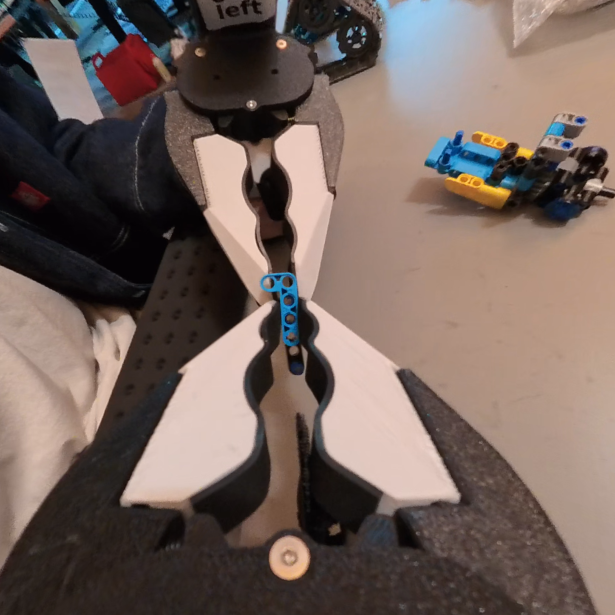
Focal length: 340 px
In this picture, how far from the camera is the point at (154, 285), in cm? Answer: 30.5
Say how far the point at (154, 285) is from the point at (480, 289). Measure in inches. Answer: 10.2
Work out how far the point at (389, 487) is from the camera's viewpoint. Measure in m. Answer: 0.063
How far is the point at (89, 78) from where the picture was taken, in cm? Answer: 347.8
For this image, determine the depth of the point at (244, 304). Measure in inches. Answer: 10.9
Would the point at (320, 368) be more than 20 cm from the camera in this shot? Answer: nope
